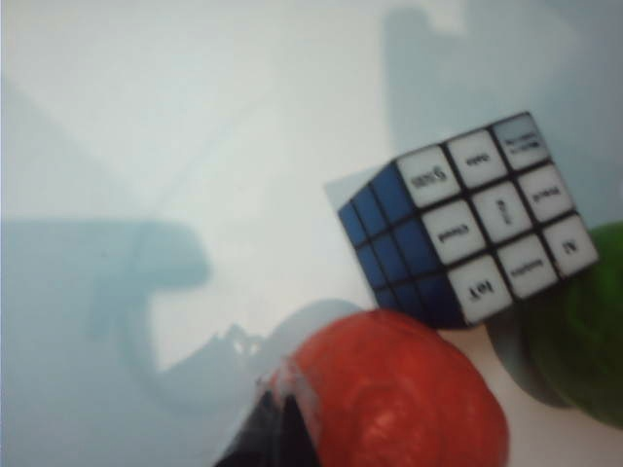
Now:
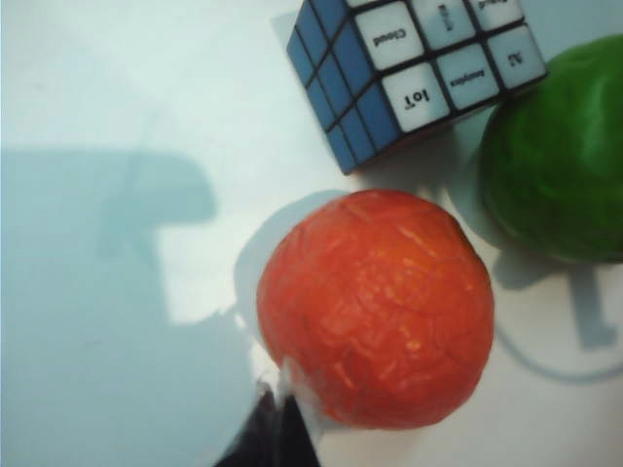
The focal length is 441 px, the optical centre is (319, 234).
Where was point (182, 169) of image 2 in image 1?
[235, 330]
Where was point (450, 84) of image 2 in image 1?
[511, 274]
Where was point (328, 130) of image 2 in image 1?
[375, 289]
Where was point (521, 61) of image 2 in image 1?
[575, 249]
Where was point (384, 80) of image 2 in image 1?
[450, 273]
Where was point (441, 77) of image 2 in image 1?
[502, 268]
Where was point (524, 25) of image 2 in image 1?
[575, 214]
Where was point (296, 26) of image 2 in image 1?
[352, 200]
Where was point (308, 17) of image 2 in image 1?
[367, 199]
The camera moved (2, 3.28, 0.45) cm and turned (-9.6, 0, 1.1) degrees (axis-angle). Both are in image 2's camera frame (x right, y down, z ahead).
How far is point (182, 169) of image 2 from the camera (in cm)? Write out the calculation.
In image 1: (235, 330)
Lens distortion: small
With the camera's turn undone = (235, 330) rotated by (9.6, 0, -1.1) degrees = (238, 256)
Shift in y = 256 - 169 = 87 px
Pixels from centre = 256 - 234 = 22 px
Depth = (focal length * move down - pixels from centre * move ahead) / shift = (441 * 3.28 - 22 * 0.45) / 87 = (1446.48 - 9.9) / 87 = 1436.58 / 87 = 16.5 cm
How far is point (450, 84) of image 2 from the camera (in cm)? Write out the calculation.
In image 1: (511, 274)
Lens distortion: small
With the camera's turn undone = (511, 274) rotated by (9.6, 0, -1.1) degrees = (511, 196)
Shift in y = 196 - 84 = 112 px
Pixels from centre = 196 - 234 = -38 px
Depth = (focal length * move down - pixels from centre * move ahead) / shift = (441 * 3.28 - (-38) * 0.45) / 112 = (1446.48 - (-17.1)) / 112 = 1463.58 / 112 = 13.1 cm
